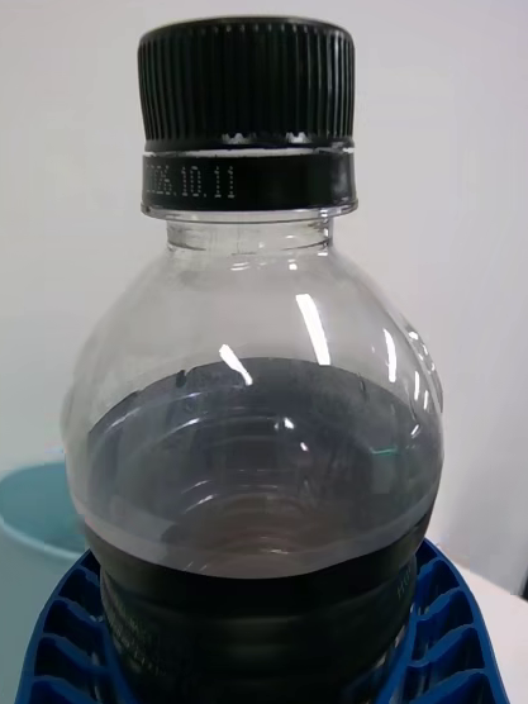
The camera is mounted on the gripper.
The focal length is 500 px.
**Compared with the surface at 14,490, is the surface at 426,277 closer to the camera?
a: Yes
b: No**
b

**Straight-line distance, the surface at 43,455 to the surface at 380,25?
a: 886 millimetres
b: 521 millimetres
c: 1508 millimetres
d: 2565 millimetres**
b

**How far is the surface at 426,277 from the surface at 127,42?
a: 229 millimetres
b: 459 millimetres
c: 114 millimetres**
b

